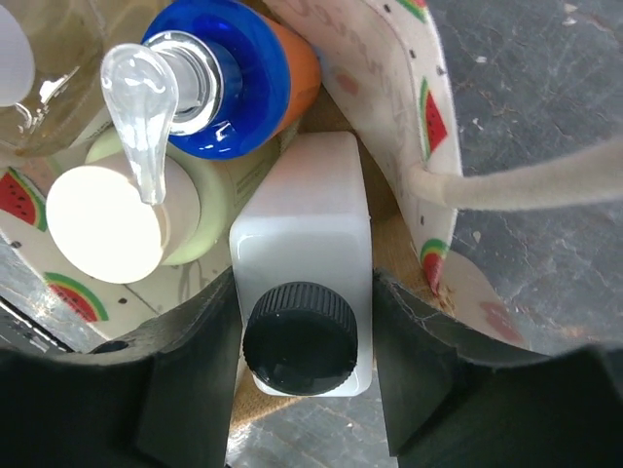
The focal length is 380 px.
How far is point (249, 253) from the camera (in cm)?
12.0
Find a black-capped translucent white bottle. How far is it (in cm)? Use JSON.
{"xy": [299, 239], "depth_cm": 11.7}
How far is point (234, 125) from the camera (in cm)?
13.5
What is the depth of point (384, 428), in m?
0.375
